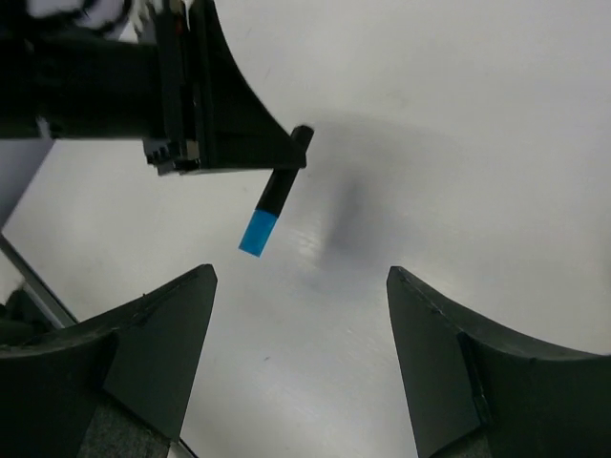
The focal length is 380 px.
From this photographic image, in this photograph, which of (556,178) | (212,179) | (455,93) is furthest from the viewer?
(212,179)

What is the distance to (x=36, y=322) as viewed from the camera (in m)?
0.478

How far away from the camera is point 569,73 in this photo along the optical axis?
0.981ft

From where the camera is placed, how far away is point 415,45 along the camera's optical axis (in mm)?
373

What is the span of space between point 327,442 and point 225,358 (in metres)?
0.122

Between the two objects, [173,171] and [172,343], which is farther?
[173,171]

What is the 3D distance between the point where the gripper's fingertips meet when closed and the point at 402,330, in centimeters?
4.6

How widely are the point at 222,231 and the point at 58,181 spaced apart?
36.3 cm

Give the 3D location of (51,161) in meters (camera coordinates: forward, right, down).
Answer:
(0.619, -0.439, -0.108)

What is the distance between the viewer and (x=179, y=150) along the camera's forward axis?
208 mm

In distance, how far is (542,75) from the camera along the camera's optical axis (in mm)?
308

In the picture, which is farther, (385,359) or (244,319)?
(244,319)

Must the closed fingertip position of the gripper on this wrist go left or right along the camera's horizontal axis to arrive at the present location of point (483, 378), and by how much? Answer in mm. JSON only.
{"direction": "right", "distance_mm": 35}

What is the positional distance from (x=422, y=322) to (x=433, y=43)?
0.346 m

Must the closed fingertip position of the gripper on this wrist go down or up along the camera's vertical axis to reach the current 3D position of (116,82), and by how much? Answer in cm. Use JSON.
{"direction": "up", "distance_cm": 9.5}

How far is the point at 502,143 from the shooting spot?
0.305 m

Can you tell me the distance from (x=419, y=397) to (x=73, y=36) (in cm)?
22.9

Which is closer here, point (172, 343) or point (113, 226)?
point (172, 343)

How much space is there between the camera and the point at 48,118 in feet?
0.609

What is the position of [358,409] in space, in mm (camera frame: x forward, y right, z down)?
(289, 35, 142)

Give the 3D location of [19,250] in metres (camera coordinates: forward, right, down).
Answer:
(0.576, -0.458, 0.038)

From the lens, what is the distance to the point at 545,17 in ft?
1.060

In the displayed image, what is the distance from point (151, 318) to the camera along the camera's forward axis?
0.305 feet

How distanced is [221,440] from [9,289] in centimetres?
43.5

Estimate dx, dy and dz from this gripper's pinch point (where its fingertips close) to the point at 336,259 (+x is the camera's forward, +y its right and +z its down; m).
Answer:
(0.189, 0.026, 0.010)

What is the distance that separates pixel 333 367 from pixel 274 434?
0.076 m

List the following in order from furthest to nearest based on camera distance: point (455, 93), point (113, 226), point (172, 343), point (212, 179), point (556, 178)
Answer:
point (113, 226) → point (212, 179) → point (455, 93) → point (556, 178) → point (172, 343)
